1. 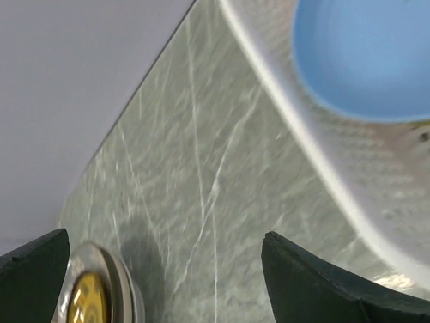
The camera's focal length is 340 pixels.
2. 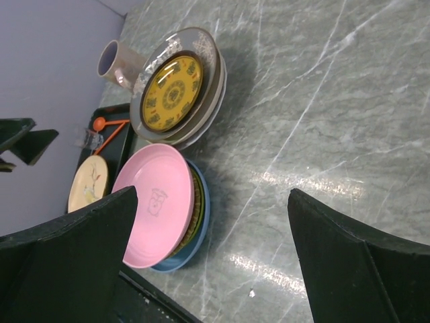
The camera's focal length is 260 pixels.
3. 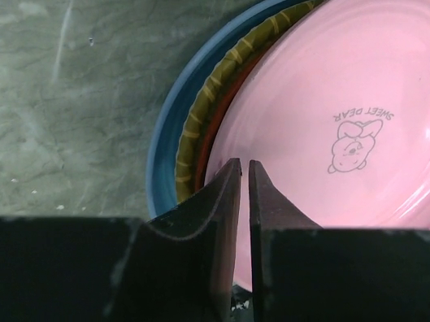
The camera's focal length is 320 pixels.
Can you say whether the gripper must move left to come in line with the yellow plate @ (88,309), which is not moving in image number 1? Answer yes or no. yes
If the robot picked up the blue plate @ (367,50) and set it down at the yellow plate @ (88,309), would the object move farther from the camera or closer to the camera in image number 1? farther
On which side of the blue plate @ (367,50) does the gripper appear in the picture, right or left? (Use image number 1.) left
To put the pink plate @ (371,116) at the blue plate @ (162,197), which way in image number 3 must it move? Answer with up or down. down
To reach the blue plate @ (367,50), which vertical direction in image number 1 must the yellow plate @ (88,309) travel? up
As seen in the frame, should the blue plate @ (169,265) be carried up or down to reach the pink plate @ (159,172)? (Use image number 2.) up
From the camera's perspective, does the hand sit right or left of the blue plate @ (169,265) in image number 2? right
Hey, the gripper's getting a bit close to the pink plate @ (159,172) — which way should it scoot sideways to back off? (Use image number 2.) right
